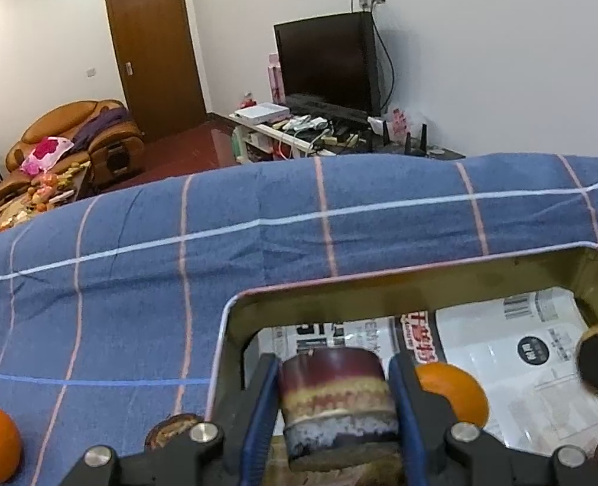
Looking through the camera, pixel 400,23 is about 1221 millimetres away.
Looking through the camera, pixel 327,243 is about 206 millimetres away.
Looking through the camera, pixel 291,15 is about 1871 millimetres away.
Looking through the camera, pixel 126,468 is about 66 millimetres away.
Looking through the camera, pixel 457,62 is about 1077 millimetres away.
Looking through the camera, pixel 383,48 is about 1330 millimetres away.
